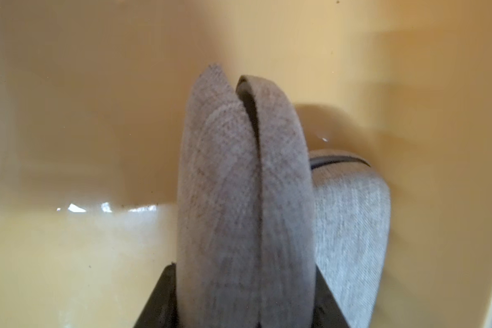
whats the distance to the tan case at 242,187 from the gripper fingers About 5.2 cm
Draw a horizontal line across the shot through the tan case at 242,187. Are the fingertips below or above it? Below
